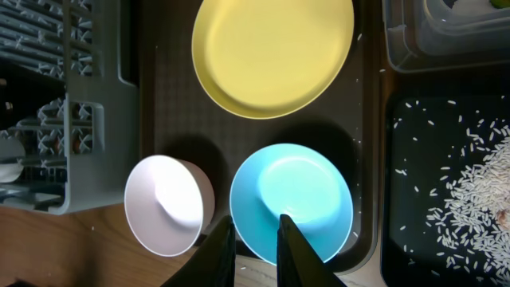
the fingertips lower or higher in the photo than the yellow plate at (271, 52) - lower
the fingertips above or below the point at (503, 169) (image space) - below
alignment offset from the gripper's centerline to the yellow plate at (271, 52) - right by 0.020 m / up by 0.042 m
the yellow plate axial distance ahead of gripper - 0.241 m
